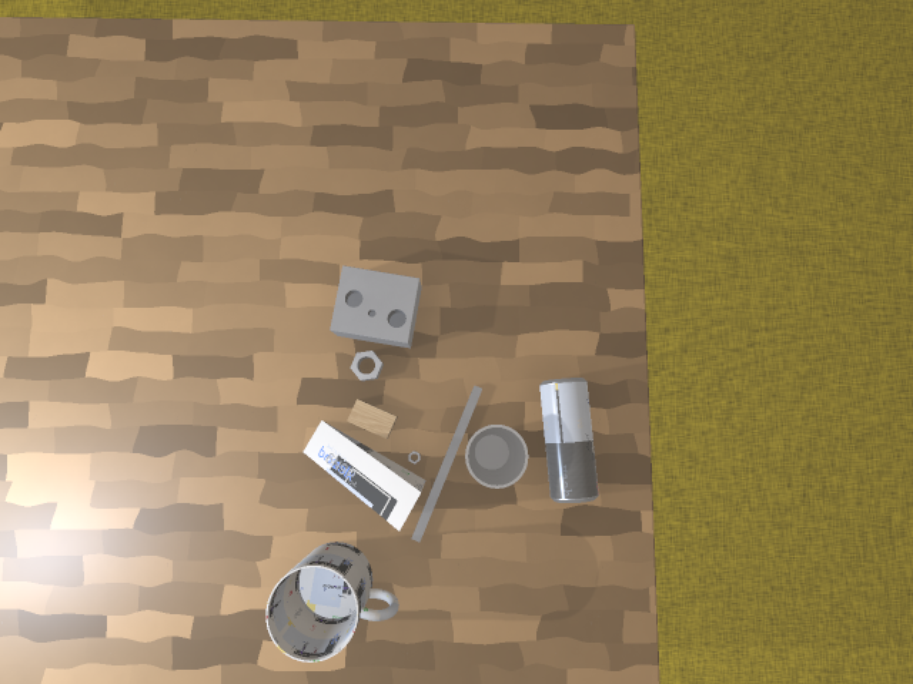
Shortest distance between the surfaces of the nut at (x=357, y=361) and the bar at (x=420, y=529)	4 in
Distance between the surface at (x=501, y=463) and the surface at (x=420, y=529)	5 in
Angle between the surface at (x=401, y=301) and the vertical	89 degrees
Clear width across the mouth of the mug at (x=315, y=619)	3 in
